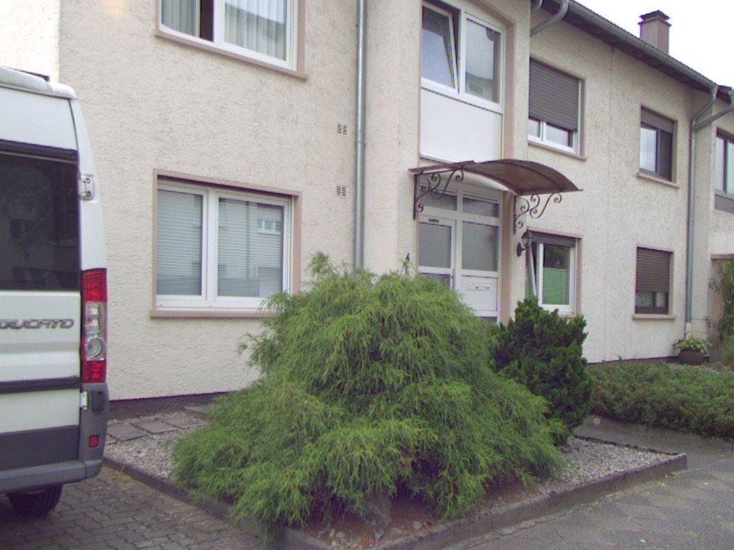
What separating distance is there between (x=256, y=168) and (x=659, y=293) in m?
10.9

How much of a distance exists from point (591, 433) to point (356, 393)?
4.28 m

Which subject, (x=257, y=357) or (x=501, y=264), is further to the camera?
(x=501, y=264)

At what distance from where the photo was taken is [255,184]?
26.8 feet

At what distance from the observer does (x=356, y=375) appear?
4443 millimetres

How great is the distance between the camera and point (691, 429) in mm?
7893

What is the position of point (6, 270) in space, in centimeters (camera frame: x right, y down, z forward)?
(-180, -2, 350)

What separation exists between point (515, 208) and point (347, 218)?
277 centimetres

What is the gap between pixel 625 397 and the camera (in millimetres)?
8395

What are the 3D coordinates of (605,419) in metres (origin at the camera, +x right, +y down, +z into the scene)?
(2.78, 1.64, 8.56)

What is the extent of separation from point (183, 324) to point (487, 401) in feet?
12.3

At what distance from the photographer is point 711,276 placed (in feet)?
53.7

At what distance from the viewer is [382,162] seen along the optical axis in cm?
913

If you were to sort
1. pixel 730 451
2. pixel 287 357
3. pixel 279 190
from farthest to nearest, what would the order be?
pixel 279 190, pixel 730 451, pixel 287 357

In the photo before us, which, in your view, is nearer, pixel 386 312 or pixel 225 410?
pixel 386 312

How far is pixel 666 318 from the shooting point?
51.4ft

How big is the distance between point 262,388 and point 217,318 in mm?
3518

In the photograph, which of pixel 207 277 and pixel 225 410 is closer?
pixel 225 410

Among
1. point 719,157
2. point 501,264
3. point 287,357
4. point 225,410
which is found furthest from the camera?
point 719,157

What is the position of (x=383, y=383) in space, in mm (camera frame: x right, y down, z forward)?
(101, 653, 4504)

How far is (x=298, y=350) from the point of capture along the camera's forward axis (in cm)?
472

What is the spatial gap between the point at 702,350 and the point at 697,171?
12.7 ft

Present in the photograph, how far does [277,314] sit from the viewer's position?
207 inches
